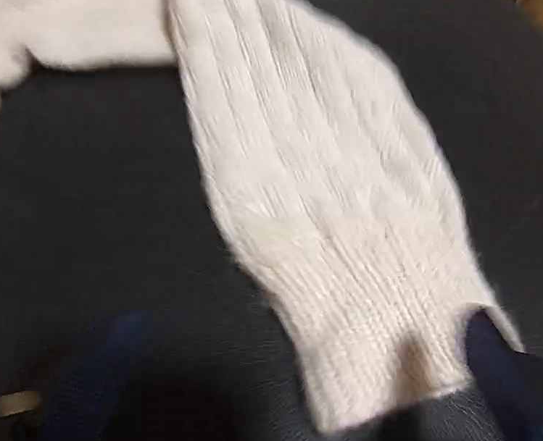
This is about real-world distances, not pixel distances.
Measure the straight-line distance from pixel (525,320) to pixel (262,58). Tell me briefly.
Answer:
Straight-line distance, pixel (525,320) to pixel (262,58): 17.6 cm.
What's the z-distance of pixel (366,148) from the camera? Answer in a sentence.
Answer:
Relative to the camera, pixel (366,148) sits at a depth of 19.5 cm.
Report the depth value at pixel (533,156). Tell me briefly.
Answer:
The camera is separated from pixel (533,156) by 21.9 cm.
